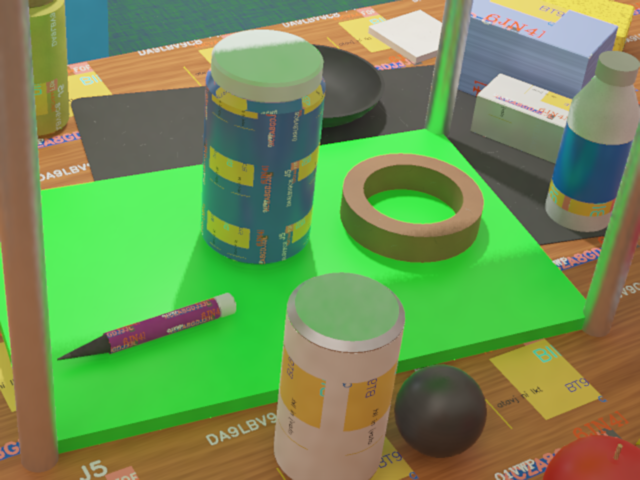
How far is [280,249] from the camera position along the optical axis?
85.0 cm

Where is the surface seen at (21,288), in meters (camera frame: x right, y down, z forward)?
(-0.154, 0.025, 0.622)

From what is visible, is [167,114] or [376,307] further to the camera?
[167,114]

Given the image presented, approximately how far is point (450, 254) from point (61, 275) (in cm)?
27.9

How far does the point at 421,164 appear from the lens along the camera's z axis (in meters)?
0.94

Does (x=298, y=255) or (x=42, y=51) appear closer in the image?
(x=298, y=255)

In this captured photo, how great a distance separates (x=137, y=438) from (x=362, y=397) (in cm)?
15.7

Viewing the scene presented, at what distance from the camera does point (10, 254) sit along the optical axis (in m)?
0.61

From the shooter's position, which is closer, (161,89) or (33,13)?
(33,13)

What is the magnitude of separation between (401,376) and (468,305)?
0.08 m

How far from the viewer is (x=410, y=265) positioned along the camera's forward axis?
0.88 m

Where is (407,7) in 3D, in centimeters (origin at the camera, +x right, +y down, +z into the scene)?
(8.9, -23.7, 122.8)

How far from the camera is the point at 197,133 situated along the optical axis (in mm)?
1008

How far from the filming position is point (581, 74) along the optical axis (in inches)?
40.47

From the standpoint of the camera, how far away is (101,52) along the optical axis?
7.385 feet

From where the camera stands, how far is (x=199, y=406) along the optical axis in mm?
746

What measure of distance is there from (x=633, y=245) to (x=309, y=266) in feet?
0.74
